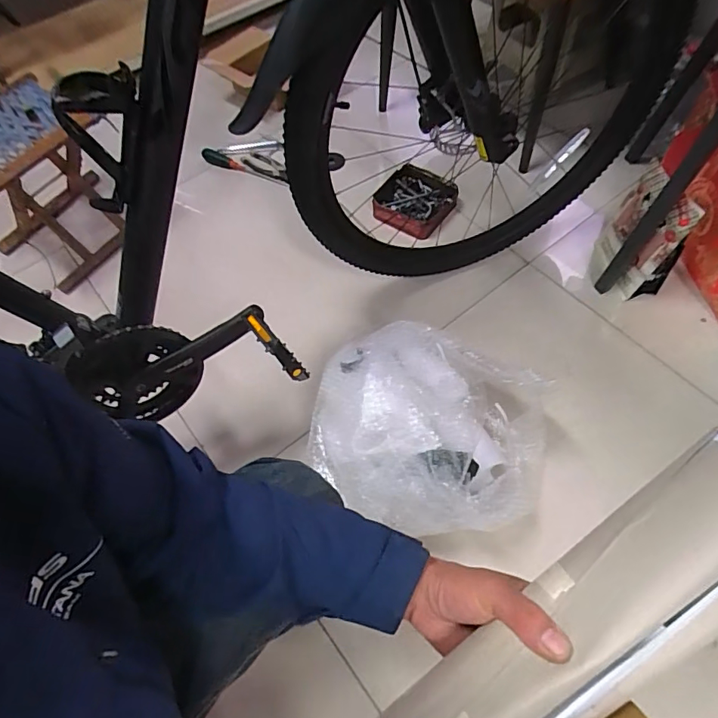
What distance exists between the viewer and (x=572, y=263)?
1.123m

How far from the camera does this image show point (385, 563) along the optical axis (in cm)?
41.4

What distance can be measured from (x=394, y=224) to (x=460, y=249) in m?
0.163

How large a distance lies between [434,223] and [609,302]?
40.6 cm

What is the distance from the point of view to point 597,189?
110.2cm

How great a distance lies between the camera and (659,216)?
0.851 meters

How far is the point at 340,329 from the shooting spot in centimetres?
101.3

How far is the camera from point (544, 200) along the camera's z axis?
993 mm

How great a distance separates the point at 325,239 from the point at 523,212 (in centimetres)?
44.3

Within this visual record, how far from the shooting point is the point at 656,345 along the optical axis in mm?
985

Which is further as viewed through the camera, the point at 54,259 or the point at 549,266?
the point at 54,259

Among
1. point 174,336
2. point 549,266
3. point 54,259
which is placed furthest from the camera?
point 54,259

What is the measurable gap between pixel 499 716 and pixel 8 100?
4.184 feet

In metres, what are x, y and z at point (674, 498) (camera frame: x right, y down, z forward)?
(0.231, 0.102, 0.359)

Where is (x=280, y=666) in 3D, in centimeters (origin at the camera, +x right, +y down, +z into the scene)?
(-12.1, 47.2, 75.3)

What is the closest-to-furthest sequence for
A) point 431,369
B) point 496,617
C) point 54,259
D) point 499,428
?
point 496,617 → point 431,369 → point 499,428 → point 54,259

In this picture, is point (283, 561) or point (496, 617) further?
point (283, 561)

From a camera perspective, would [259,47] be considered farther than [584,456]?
Yes

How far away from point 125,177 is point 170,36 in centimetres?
14.5

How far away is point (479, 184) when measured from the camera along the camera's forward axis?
1.015 m

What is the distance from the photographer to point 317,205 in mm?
808

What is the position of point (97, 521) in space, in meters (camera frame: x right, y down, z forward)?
(-0.152, 0.094, 0.284)

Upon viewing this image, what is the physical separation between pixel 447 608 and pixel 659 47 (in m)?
0.882
